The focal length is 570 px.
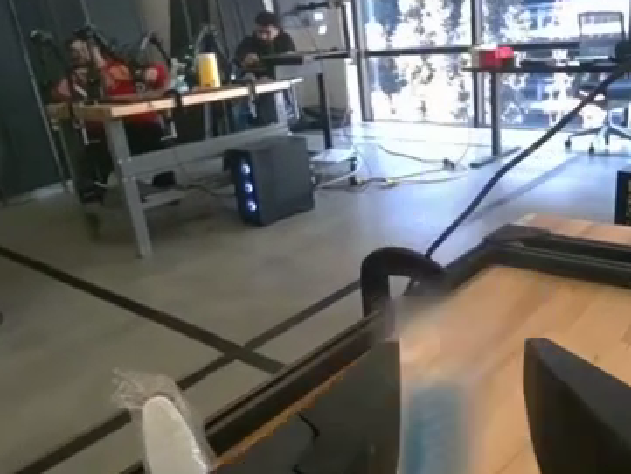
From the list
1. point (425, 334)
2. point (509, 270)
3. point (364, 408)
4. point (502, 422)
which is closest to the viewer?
point (364, 408)

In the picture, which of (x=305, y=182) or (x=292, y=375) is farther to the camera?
(x=305, y=182)

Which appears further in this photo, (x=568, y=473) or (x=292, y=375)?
(x=292, y=375)

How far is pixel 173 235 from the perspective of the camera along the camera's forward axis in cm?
397.1

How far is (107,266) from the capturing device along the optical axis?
3.538 m

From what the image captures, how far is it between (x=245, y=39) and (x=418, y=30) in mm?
1821

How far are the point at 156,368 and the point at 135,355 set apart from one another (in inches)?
6.60

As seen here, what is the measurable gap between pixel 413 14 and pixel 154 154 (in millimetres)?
2989

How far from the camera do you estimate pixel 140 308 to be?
289.0 centimetres

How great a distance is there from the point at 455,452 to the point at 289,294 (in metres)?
2.454

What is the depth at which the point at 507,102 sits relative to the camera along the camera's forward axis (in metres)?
4.698

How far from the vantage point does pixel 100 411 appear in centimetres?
209.0

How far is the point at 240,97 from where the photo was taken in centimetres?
371.9

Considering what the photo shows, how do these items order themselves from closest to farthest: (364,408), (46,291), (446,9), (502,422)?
(364,408) < (502,422) < (46,291) < (446,9)

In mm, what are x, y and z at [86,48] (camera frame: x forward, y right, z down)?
(3647, -1320, -1113)

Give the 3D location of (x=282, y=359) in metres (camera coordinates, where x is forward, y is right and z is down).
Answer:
(2.231, -0.117, 0.474)

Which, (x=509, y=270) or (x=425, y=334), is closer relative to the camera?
(x=425, y=334)

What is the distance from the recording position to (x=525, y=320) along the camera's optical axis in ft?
1.671

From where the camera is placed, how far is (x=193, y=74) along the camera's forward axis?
3726 millimetres

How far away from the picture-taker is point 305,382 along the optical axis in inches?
18.05

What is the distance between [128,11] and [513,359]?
17.703 feet

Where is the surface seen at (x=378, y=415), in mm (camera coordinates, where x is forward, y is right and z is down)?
(73, 8, 23)

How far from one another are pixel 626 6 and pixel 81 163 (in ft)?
13.167
